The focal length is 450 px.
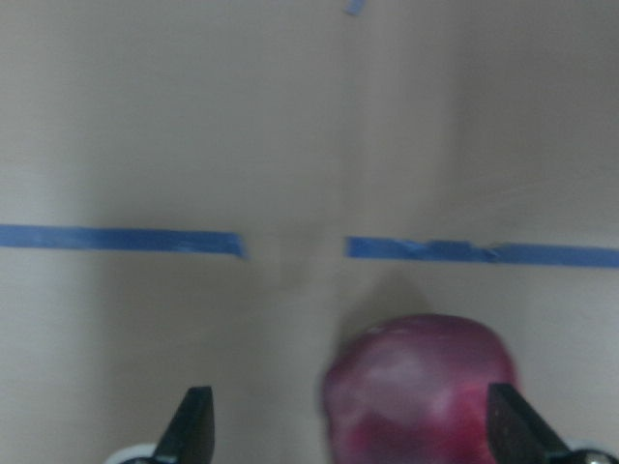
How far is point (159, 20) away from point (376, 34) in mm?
91

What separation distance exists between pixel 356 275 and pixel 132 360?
112mm

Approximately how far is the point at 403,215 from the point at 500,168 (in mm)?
49

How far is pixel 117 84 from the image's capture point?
0.188 m

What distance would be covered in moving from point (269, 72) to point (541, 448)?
164mm

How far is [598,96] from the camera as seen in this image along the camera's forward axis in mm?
202

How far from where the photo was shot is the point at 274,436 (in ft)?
0.726

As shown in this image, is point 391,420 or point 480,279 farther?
point 480,279

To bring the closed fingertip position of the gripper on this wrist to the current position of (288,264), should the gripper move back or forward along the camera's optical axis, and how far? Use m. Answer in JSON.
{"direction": "forward", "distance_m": 0.046}

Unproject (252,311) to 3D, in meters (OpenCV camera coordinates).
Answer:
(-0.028, 0.036, 0.209)

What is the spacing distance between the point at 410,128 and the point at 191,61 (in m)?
0.098

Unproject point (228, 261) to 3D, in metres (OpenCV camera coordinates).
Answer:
(-0.038, 0.013, 0.204)

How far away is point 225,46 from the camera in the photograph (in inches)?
7.39

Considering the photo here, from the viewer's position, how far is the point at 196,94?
19.0cm

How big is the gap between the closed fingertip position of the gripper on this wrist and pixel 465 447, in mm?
53

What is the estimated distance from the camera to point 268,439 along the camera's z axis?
0.221 m

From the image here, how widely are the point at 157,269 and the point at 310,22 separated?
126 millimetres

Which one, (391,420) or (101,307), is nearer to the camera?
(391,420)

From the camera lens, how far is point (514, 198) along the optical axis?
8.18 inches

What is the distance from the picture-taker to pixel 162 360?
0.210 metres

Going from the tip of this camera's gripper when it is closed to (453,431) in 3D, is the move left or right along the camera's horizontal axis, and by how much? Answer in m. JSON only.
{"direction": "right", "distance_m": 0.041}

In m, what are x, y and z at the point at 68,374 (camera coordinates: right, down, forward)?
(-0.114, 0.066, 0.209)

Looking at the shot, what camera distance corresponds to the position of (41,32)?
182 mm

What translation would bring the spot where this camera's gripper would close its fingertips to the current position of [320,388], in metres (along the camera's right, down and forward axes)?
(-0.008, 0.018, 0.058)
